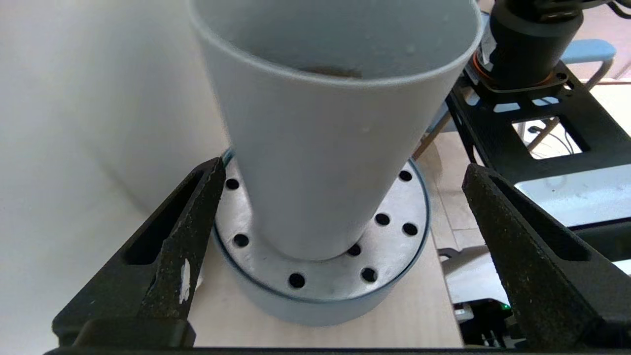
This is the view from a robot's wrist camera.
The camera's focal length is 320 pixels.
**Find how much deeper point (x=623, y=140) is than the cup near (x=325, y=148) in this image.**
About 25.1 centimeters

**Find how much deeper point (x=317, y=333) is than point (x=121, y=324) in this image.**
About 12.0 centimeters

**Find how much deeper point (x=599, y=237) is than the drip tray near (x=394, y=217) in this image.**
About 10.4 centimeters

**Find how much deeper point (x=76, y=246) is than point (x=254, y=101) in this image.**
About 2.5 centimeters

**Find the real distance, not the image one, between the drip tray near (x=394, y=217) and the cup near (x=325, y=148).**
About 10.5 centimeters

